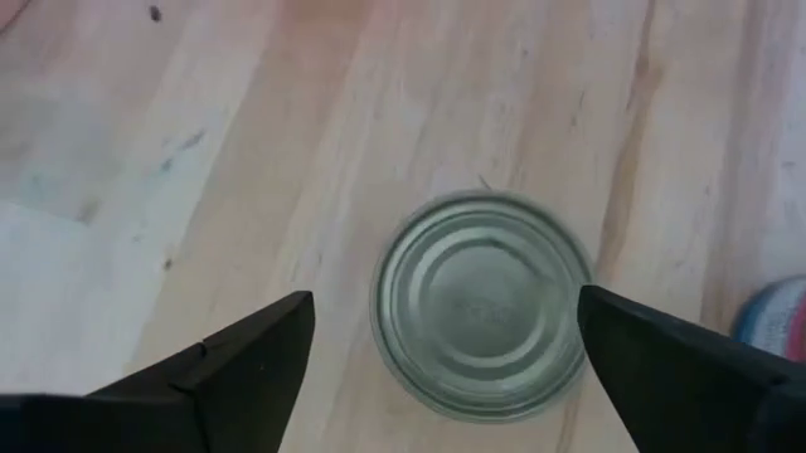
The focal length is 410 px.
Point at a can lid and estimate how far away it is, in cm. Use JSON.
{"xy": [482, 274], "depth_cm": 18.3}
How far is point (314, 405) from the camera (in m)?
0.173
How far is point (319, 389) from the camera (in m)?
0.174
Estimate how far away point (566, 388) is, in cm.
17.1
